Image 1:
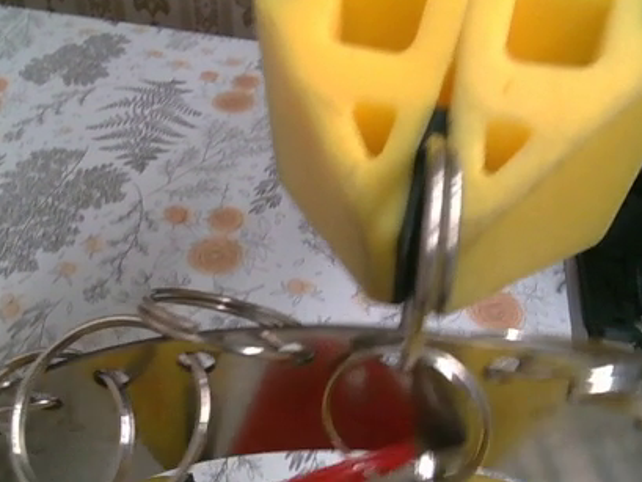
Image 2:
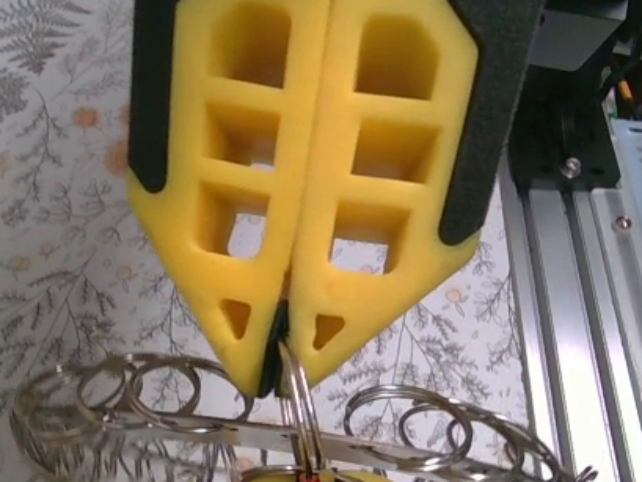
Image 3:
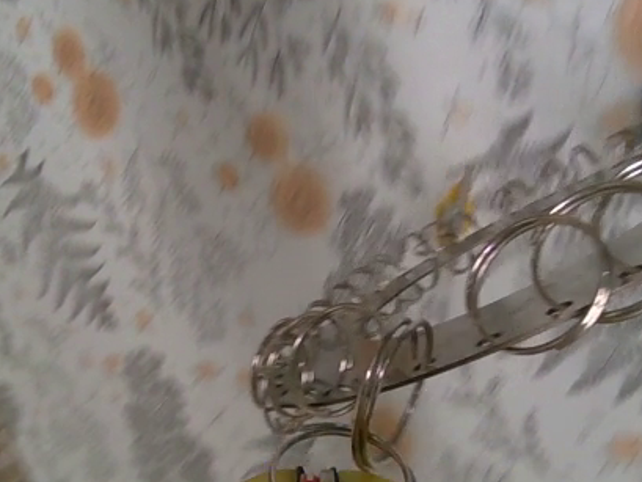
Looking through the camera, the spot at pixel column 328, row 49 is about 33.2 cm away.
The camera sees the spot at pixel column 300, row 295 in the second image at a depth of 8.8 cm.
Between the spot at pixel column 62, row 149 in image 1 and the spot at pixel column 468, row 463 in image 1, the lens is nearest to the spot at pixel column 468, row 463 in image 1.
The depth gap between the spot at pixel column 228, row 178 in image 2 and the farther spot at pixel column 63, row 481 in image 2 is 21.7 cm.
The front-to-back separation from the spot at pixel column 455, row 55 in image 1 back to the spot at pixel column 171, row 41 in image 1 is 62.9 cm.
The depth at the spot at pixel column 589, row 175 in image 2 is 42.2 cm.
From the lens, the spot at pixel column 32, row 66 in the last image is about 44.9 cm away.
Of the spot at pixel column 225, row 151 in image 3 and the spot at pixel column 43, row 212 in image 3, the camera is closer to the spot at pixel column 225, row 151 in image 3.
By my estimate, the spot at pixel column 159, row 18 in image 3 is 38.3 cm from the camera.
